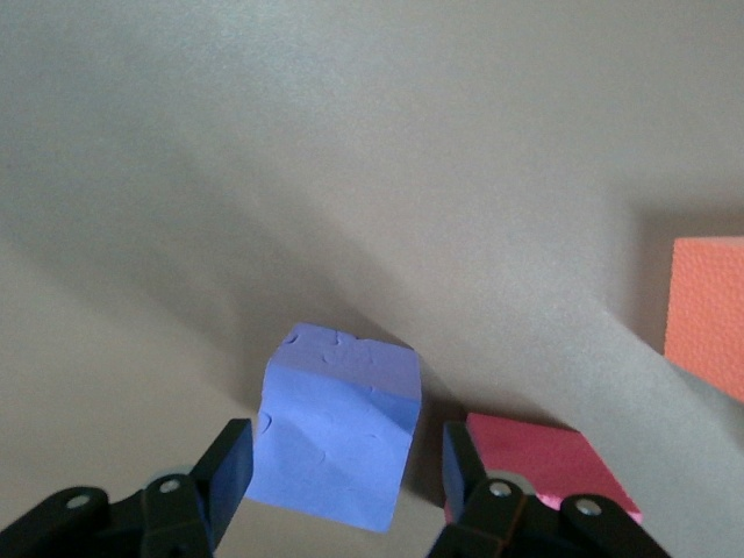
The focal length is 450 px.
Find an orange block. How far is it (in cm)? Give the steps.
Position in the image: (703, 343)
Edges: (704, 238), (704, 379)
Span in pixels = 379 − 238 = 141 px
True span ≈ 6.0 cm
Distance from the camera = focal length × true span / span in pixels = 450 × 6.0 / 141 = 19.1 cm
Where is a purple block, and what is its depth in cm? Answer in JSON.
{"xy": [342, 394], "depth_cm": 16.4}
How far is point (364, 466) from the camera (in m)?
0.168
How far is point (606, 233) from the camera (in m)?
0.209
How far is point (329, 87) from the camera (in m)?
0.201
